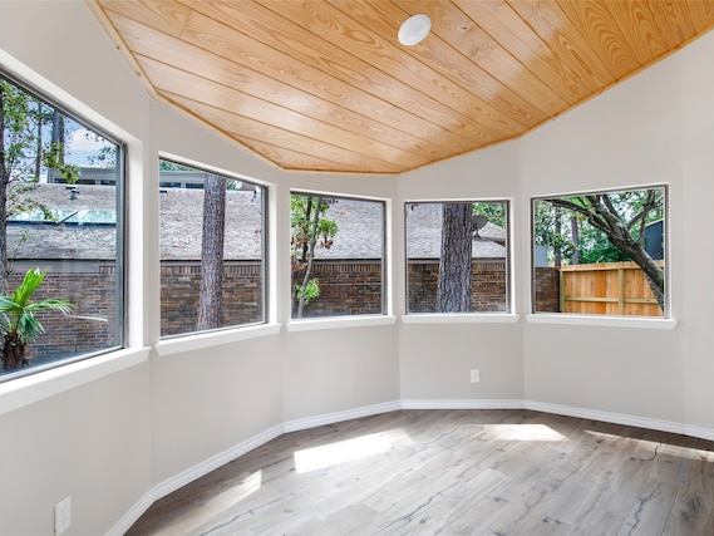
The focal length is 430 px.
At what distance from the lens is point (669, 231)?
3.24 m

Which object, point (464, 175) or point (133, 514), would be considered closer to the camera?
point (133, 514)

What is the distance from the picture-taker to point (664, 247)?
3287 millimetres

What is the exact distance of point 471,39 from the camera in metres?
2.13

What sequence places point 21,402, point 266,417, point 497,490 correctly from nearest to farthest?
point 21,402 < point 497,490 < point 266,417

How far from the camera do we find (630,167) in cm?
333

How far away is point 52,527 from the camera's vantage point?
5.02ft

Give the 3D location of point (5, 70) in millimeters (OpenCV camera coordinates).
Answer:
(-1172, -657, 1407)

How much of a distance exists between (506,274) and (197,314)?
2638 mm

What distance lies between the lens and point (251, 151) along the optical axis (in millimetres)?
2957

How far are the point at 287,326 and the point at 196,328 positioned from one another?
81 cm

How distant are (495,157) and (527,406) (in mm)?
2185

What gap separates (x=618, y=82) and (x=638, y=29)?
71 centimetres

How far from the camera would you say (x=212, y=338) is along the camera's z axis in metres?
2.59

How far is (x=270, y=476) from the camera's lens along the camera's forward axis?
2.53 metres

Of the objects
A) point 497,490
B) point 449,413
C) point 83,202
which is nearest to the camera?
point 83,202

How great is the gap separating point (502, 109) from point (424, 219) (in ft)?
3.74

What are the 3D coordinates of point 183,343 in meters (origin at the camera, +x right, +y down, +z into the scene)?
(-0.98, 0.42, 2.40)

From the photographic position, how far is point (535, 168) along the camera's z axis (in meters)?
3.70

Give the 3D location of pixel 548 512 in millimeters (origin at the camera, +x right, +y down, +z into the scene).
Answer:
(964, 1230, 2167)

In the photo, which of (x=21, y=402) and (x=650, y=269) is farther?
(x=650, y=269)

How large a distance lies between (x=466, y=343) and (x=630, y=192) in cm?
178
